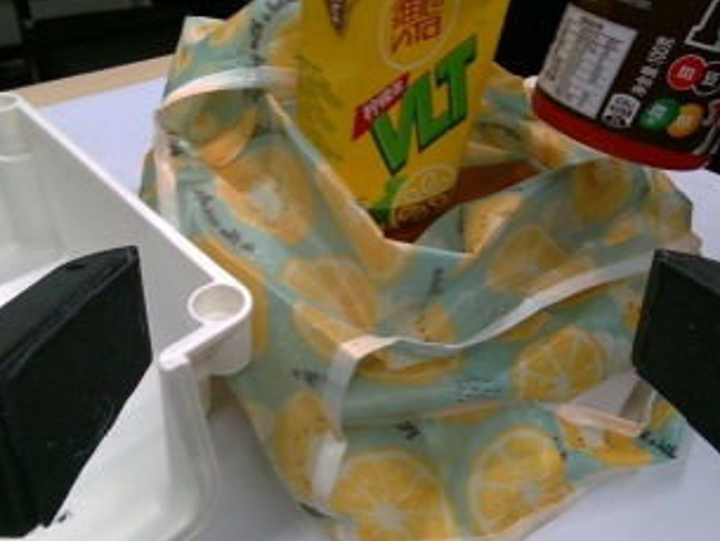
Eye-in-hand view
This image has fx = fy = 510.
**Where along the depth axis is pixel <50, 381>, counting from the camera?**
The depth of pixel <50, 381> is 0.063 m.

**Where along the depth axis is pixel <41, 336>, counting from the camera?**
The depth of pixel <41, 336> is 0.062 m.

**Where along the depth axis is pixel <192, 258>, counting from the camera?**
The depth of pixel <192, 258> is 0.168 m.

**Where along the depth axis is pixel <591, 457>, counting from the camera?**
The depth of pixel <591, 457> is 0.195 m.

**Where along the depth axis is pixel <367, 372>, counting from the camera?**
The depth of pixel <367, 372> is 0.183 m.

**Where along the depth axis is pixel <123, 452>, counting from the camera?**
The depth of pixel <123, 452> is 0.199 m.

